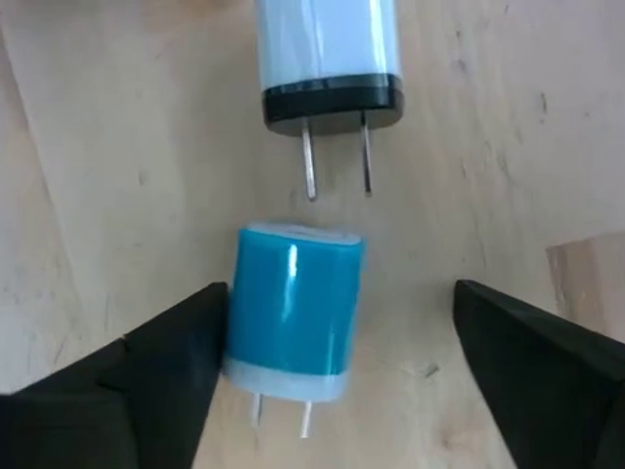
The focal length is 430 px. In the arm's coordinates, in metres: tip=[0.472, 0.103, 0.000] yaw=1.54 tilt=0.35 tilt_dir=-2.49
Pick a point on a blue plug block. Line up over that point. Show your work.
Blue plug block: at (292, 306)
Spot straight below the gripper: (351, 303)
Offset right in the image ≈ -0.008 m
Offset up in the image ≈ 0.006 m
Image right, in the arm's axes = (cos(yaw), sin(yaw)) = (cos(1.54), sin(1.54)) = (0.031, 1.000)
Image up, in the arm's axes = (-sin(yaw), cos(yaw)) = (-1.000, 0.031)
Move = offset right × image right + offset up × image up = -0.008 × (0.031, 1.000) + 0.006 × (-1.000, 0.031) = (-0.006, -0.008) m
Target = tip + move = (0.472, 0.103) + (-0.006, -0.008) = (0.466, 0.095) m
Distance to move = √((-0.006)² + (-0.008)²) = 0.010 m
Lined up before the move (within 0.02 m)? 0.010 < 0.02, so yes
